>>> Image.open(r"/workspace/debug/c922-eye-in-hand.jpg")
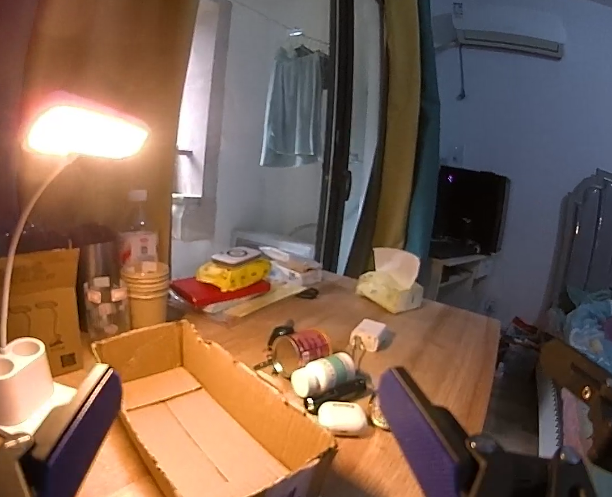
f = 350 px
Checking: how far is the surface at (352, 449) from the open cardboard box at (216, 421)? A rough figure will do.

~148mm

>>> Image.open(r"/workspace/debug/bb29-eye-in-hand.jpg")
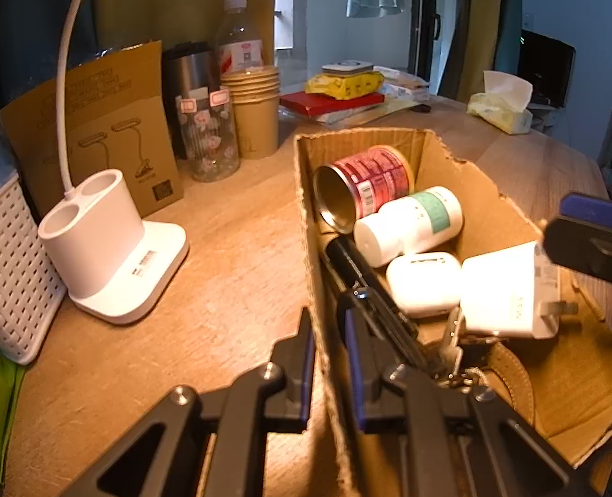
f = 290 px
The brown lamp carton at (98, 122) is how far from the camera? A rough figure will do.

~187mm

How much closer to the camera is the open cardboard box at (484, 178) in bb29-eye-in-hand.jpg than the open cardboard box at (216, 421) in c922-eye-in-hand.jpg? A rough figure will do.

161mm

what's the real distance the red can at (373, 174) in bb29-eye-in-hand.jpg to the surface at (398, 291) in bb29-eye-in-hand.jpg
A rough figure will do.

~85mm

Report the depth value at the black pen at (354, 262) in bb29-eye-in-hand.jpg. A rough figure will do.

~176mm

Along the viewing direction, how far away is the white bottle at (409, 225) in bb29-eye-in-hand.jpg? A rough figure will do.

~173mm

